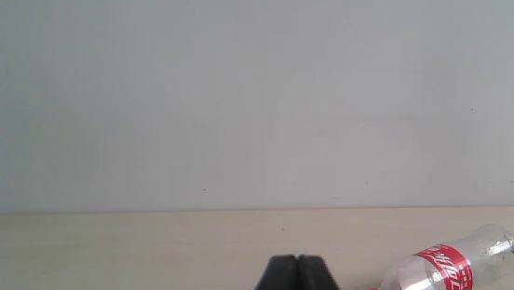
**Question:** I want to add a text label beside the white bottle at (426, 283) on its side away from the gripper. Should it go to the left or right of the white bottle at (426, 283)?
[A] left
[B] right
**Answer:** [B]

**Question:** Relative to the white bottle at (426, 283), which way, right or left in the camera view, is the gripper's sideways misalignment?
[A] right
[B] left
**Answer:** [B]

